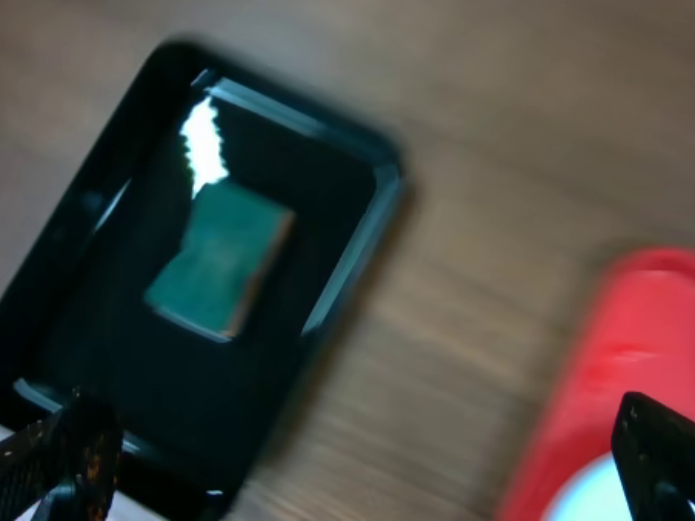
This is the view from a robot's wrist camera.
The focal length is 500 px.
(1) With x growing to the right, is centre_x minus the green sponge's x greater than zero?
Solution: yes
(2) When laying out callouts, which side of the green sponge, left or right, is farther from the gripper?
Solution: left
